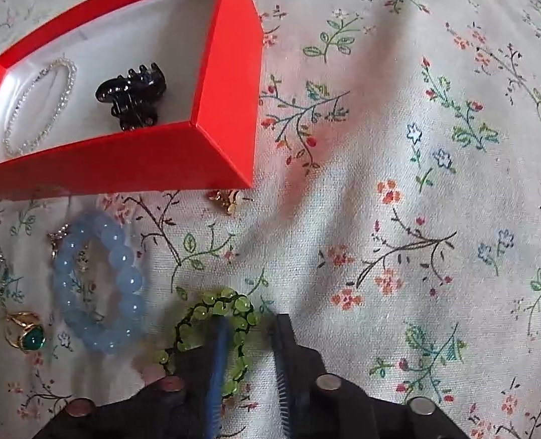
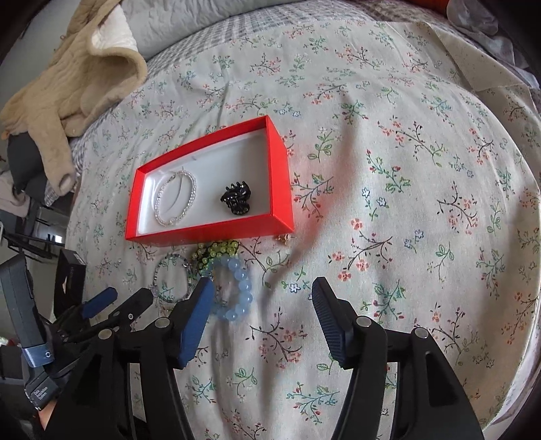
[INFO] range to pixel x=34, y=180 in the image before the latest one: 4.7 inches
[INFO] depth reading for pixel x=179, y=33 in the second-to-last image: 4.2 inches
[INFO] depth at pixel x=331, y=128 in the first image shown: 5.1 inches
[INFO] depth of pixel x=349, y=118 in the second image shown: 7.6 inches
